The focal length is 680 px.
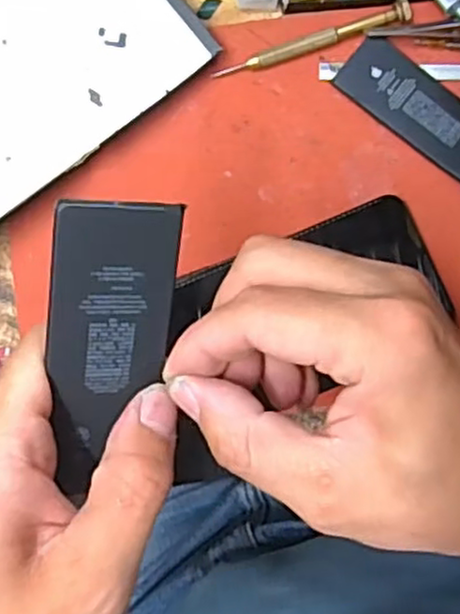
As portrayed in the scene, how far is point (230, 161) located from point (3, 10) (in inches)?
5.27

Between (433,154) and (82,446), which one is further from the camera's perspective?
(433,154)

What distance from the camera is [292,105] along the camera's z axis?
34.7 centimetres

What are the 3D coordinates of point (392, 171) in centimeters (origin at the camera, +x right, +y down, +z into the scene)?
(8.5, -7.1, 34.6)

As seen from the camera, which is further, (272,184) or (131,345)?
(272,184)

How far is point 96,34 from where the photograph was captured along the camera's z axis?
0.339 meters

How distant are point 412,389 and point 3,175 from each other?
8.98 inches

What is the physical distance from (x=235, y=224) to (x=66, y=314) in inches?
5.64

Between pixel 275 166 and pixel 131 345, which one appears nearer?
pixel 131 345

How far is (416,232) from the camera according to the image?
1.123ft

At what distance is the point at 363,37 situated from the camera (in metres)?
0.339

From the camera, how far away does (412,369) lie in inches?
7.78

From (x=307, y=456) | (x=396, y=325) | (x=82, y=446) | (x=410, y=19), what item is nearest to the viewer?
(x=396, y=325)

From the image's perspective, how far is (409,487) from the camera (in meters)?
0.209

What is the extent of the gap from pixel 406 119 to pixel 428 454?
0.198m

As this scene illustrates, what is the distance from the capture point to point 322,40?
33.9 centimetres

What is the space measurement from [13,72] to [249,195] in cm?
13.1

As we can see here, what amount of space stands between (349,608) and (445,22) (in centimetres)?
30.6

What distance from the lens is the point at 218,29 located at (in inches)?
13.77

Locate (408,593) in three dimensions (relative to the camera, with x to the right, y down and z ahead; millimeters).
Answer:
(92, 146, 367)

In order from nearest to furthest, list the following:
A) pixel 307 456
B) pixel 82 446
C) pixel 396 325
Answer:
pixel 396 325 → pixel 307 456 → pixel 82 446

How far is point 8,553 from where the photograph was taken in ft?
0.714

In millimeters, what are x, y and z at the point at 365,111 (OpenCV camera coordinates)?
(72, -103, 346)
